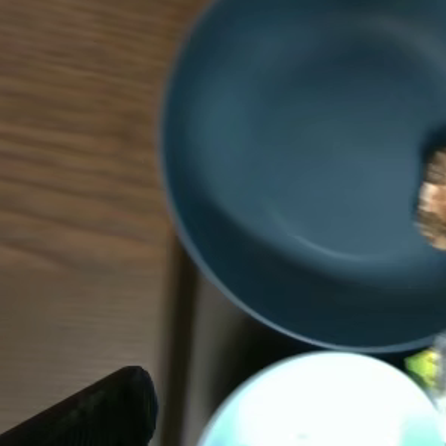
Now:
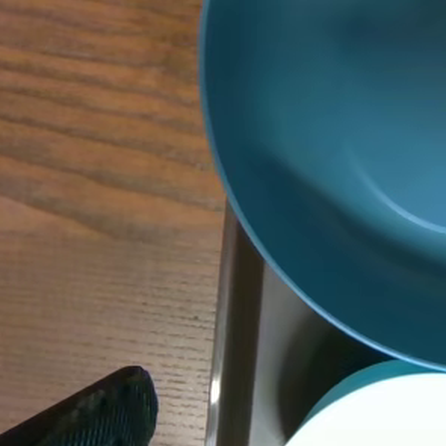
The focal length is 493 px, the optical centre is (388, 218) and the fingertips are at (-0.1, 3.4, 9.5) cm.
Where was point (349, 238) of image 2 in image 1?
[270, 263]
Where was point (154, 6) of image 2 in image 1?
[114, 91]
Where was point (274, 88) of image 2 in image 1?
[211, 153]
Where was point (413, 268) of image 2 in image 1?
[319, 283]
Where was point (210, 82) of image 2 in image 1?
[166, 147]
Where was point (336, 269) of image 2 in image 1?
[259, 283]
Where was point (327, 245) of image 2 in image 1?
[252, 266]
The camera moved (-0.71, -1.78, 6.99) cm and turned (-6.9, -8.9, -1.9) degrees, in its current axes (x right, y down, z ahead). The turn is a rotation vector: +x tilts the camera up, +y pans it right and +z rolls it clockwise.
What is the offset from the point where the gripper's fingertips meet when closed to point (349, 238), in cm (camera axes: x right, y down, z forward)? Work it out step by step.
Same point in image 1: (270, 263)
Lens distortion: small
With the camera's turn undone = (270, 263) rotated by (6.9, 8.9, 1.9) degrees = (349, 200)
Shift in y = 200 - 238 = -38 px
Pixels from centre = 200 - 218 = -18 px
Depth = (focal length × move down - pixels from centre × move ahead) / shift = (493 × (-1.78) - (-18) × 6.99) / (-38) = (-877.54 - (-125.82)) / (-38) = -751.72 / (-38) = 19.8 cm
Right of the camera = (x - centre x) × depth / focal length = (349 - 388) × 19.8 / 493 = -1.6 cm
Down from the camera = (y - centre y) × depth / focal length = (238 - 218) × 19.8 / 493 = 0.8 cm
Offset = (right, down, depth) - fingertips = (-1.6, 0.8, 19.8) - (-0.1, 3.4, 9.5) = (-1.5, -2.6, 10.3) cm
Would the fingertips close on that exact spot? no
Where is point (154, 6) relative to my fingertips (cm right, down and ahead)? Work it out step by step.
Same point in image 1: (114, 91)
Lens distortion: small
With the camera's turn undone = (114, 91) rotated by (6.9, 8.9, 1.9) degrees = (204, 29)
Shift in x = 204 - 154 = 50 px
Pixels from centre = 204 - 388 = -184 px
Depth = (focal length × move right - pixels from centre × move ahead) / shift = (493 × (-0.71) - (-184) × 6.99) / 50 = (-350.03 - (-1286.16)) / 50 = 936.13 / 50 = 18.7 cm
Right of the camera = (x - centre x) × depth / focal length = (154 - 388) × 18.7 / 493 = -8.9 cm
Down from the camera = (y - centre y) × depth / focal length = (6 - 218) × 18.7 / 493 = -8.0 cm
Offset = (right, down, depth) - fingertips = (-8.9, -8.0, 18.7) - (-0.1, 3.4, 9.5) = (-8.8, -11.4, 9.2) cm
Would the fingertips close on that exact spot? no
